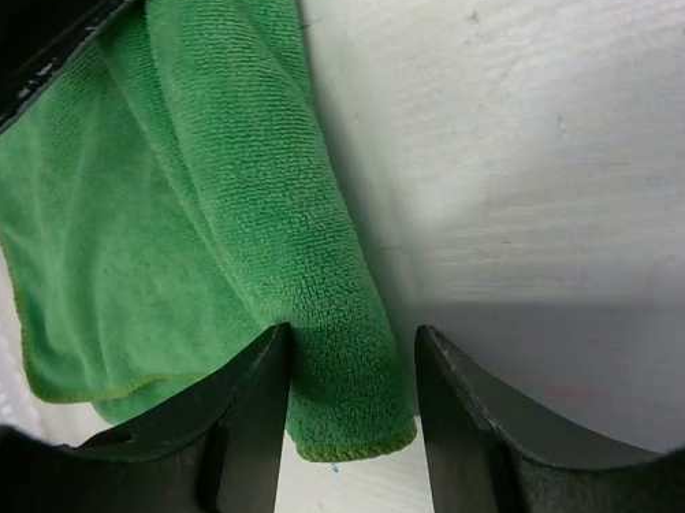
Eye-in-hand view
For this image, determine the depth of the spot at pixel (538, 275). roughly 123 millimeters
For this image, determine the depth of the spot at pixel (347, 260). roughly 145 millimeters
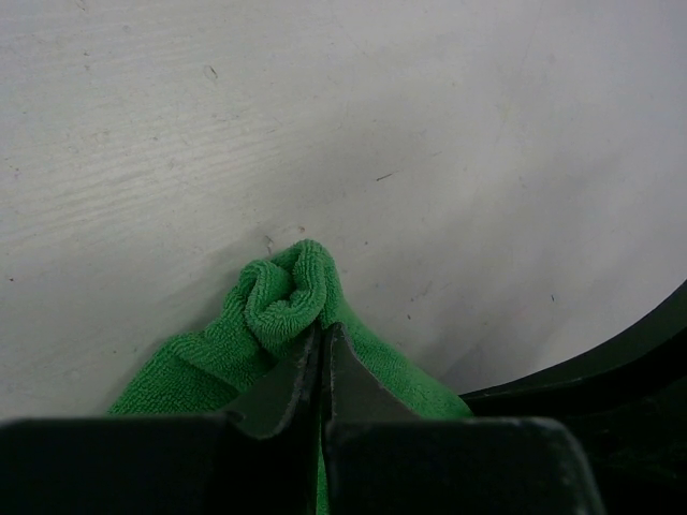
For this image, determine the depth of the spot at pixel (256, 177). roughly 159 millimeters
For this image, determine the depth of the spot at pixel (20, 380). roughly 123 millimeters
